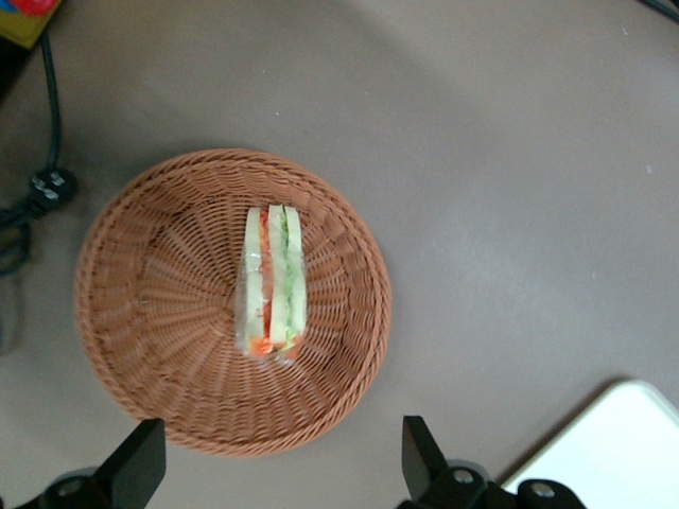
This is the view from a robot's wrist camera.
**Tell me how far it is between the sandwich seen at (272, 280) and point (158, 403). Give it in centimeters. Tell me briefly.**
The straight-line distance between the sandwich seen at (272, 280) and point (158, 403) is 19.1 centimeters.

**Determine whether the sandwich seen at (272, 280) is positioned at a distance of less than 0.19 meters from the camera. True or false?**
false

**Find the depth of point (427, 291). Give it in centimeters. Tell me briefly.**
Point (427, 291) is at a depth of 43.0 centimeters.

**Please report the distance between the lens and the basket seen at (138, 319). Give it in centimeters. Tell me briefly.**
From the viewpoint of this photo, the basket seen at (138, 319) is 40.7 centimeters away.

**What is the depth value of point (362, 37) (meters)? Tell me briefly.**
From the lens, point (362, 37) is about 0.397 meters away.

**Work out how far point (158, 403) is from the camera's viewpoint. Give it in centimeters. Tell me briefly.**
The depth of point (158, 403) is 40.0 centimeters.

